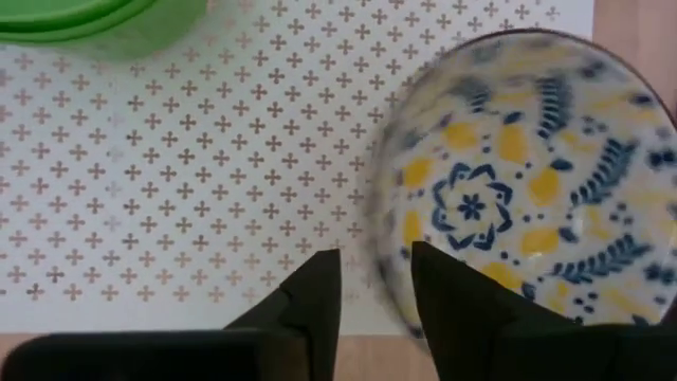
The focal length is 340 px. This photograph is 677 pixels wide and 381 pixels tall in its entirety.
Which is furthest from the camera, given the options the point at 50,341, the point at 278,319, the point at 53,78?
the point at 53,78

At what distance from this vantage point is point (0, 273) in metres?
0.17

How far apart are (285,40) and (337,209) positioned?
0.322ft

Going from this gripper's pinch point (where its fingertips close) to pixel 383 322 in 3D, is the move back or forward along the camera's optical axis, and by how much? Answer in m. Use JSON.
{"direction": "forward", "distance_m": 0.083}

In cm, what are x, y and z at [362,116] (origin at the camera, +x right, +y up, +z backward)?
(1.2, 4.3, -19.3)

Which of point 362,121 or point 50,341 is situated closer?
point 50,341

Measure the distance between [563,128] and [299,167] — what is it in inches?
5.57

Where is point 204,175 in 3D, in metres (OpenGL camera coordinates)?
(-0.073, 0.010, -0.182)

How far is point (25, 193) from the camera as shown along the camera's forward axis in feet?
0.57

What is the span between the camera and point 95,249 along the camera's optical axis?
17.5cm

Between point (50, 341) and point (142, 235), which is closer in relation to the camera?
point (50, 341)

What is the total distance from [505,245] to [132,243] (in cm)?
20.0

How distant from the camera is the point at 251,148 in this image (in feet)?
0.61

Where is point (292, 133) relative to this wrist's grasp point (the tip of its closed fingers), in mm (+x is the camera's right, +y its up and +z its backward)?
(-37, 52, -80)

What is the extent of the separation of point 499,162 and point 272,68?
0.14 m

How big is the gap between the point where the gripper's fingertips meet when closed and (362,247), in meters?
0.08

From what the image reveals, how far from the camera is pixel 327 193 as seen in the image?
189 mm

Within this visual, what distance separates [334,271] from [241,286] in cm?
11.3

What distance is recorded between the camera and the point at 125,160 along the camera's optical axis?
0.18 metres

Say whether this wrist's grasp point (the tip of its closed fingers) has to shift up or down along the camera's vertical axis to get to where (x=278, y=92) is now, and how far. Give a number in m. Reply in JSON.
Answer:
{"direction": "up", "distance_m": 0.075}

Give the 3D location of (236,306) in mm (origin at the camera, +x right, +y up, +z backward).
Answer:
(-56, -60, -182)

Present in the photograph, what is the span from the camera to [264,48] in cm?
18.8

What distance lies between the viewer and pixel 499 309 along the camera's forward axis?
2.50 inches

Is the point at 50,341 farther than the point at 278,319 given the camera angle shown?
No

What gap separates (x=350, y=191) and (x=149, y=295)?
0.12m

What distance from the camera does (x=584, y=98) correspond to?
0.17 metres

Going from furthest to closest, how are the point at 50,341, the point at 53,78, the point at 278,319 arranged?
the point at 53,78, the point at 278,319, the point at 50,341
